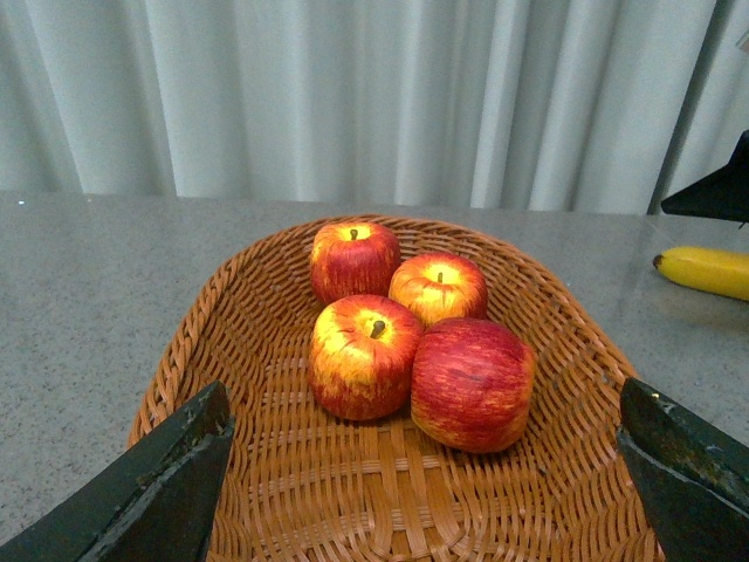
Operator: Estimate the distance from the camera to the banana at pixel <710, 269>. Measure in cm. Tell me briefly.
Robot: About 43.2cm.
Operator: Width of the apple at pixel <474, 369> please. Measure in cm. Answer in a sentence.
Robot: It's about 5.9cm across.
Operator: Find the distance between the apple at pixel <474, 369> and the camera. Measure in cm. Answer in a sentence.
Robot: The apple at pixel <474, 369> sits about 22.5cm away.
